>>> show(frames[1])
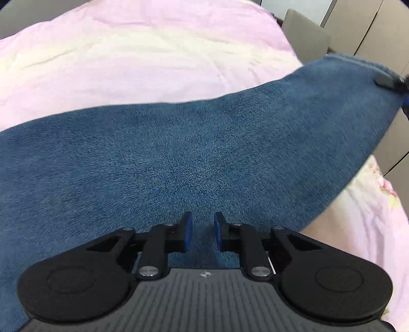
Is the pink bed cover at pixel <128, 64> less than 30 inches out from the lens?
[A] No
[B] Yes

B

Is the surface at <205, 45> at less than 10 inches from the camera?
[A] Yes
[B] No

B

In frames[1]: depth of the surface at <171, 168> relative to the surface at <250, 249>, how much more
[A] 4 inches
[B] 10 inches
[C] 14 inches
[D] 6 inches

A

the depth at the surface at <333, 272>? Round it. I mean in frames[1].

2 inches

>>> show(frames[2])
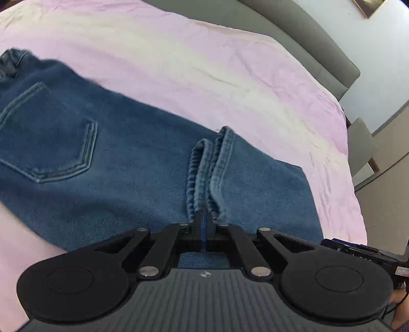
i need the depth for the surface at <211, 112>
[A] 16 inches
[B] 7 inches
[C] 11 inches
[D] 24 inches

A

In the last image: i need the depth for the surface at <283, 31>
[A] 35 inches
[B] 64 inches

A

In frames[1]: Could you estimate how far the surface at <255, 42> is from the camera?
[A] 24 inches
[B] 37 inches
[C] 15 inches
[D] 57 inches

A

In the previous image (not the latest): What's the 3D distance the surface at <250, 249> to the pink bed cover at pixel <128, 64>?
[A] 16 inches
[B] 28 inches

A

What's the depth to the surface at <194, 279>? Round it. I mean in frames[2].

2 inches

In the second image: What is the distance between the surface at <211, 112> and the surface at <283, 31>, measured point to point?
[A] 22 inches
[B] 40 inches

B

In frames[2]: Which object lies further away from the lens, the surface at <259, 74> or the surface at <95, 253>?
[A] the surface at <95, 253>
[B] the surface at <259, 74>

B

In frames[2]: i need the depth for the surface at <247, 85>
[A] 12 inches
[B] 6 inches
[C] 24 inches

C

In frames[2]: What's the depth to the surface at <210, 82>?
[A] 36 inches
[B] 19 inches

B

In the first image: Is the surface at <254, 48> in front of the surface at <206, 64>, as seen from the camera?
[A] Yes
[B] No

B

